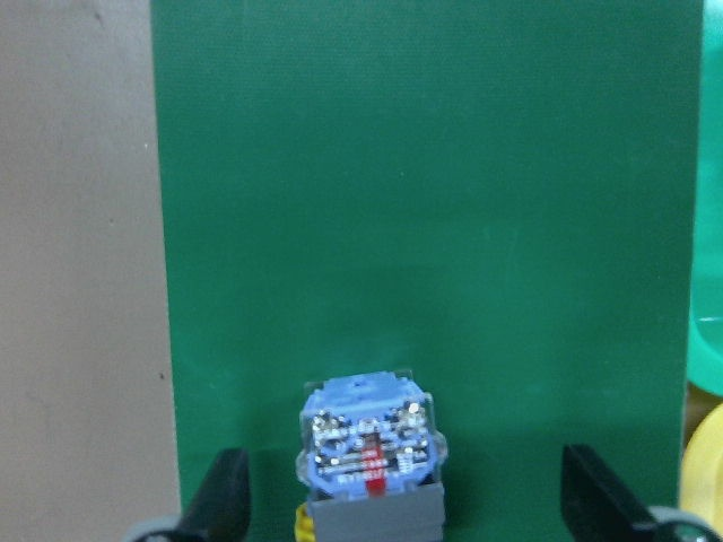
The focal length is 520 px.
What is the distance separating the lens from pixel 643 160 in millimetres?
144

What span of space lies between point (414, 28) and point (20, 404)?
0.706 ft

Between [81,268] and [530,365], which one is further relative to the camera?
[81,268]

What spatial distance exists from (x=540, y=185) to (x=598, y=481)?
77 mm

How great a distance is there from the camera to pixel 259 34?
5.39 inches

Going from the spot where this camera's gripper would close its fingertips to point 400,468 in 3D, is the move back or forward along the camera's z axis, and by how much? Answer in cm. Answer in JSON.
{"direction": "back", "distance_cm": 3.2}

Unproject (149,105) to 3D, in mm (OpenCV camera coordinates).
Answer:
(-87, -65, 208)

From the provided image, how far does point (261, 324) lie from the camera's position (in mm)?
145

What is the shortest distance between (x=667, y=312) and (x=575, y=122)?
60 mm

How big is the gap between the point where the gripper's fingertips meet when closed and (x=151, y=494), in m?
0.128

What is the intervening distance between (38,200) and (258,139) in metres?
0.126

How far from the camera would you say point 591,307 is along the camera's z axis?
148 mm

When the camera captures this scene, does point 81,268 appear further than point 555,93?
Yes

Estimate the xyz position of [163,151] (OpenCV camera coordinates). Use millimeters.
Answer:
(-54, -31, 138)

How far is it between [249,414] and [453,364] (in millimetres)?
60

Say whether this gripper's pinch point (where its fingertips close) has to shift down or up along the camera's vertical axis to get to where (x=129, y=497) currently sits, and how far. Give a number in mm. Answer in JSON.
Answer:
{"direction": "down", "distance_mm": 39}

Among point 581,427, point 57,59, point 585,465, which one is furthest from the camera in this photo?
point 57,59

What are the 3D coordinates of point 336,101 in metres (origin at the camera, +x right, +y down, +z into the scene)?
(-0.009, -0.044, 0.139)

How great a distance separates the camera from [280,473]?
150 millimetres

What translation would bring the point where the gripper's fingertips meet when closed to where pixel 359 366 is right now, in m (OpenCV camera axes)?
(-0.013, -0.032, -0.012)

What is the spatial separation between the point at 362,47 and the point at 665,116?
0.085 m

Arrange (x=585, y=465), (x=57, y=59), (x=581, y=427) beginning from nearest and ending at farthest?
(x=585, y=465), (x=581, y=427), (x=57, y=59)

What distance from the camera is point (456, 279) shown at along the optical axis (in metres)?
0.146

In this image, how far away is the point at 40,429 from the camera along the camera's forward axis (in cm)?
22.0

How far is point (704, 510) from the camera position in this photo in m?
0.227

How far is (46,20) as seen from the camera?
0.667 ft
